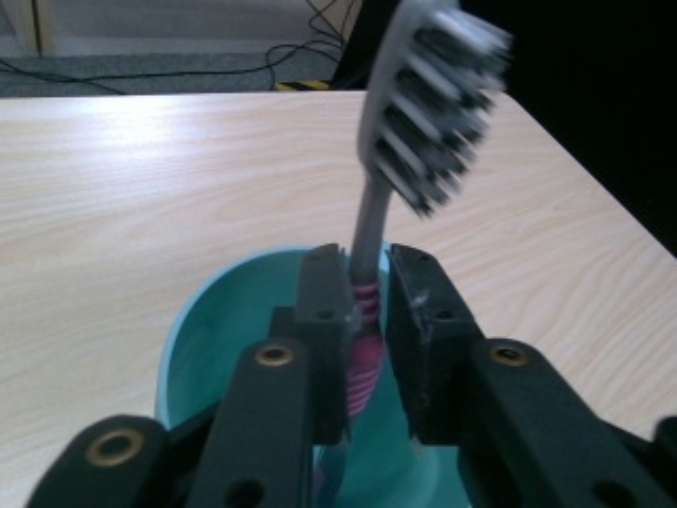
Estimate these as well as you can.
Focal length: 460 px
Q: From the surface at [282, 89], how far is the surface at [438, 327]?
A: 63.4 inches
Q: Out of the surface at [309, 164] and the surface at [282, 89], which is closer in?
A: the surface at [309, 164]
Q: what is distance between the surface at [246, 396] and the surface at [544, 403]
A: 1.6 inches
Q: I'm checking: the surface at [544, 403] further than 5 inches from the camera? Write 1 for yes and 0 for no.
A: 0
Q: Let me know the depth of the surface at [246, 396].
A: 2.4 inches
